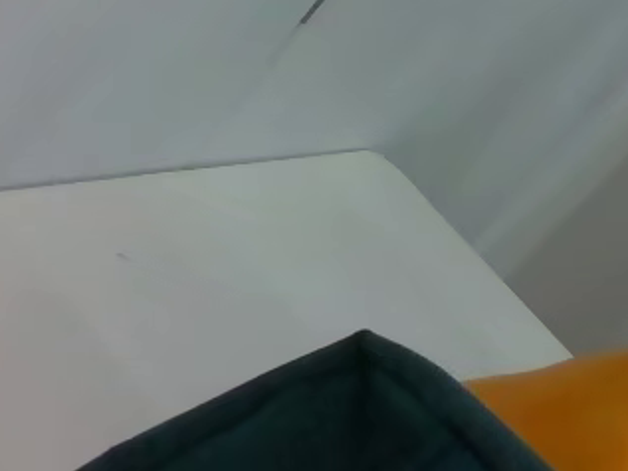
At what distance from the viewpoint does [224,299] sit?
23.03 inches

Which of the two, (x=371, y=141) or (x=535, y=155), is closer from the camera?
(x=371, y=141)

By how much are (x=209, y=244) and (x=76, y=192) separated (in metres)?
0.077

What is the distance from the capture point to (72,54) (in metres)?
0.474

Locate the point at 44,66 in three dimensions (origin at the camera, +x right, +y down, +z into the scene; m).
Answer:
(-0.104, -0.066, 0.468)

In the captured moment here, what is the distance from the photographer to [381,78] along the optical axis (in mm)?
725

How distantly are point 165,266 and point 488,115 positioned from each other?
455 millimetres

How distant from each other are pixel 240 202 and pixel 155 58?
0.516ft

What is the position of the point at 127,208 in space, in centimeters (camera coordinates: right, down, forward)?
(-8.9, -1.3, 58.5)

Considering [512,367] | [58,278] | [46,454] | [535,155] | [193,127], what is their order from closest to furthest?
[46,454], [58,278], [193,127], [512,367], [535,155]

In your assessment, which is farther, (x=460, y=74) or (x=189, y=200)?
(x=460, y=74)

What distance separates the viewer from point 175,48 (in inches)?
20.65

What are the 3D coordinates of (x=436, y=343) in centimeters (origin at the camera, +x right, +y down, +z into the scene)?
(7.1, 6.2, 69.7)

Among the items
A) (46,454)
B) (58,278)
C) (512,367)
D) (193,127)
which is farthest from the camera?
(512,367)

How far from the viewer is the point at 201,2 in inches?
19.90

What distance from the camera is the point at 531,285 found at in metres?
1.718

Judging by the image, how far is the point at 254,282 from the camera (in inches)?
24.20

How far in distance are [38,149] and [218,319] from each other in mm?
116

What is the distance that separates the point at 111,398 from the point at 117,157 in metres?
0.140

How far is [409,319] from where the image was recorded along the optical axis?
69.5cm

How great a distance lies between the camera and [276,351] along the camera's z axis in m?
0.583

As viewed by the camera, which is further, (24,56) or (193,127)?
(193,127)

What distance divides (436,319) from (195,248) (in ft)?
0.603
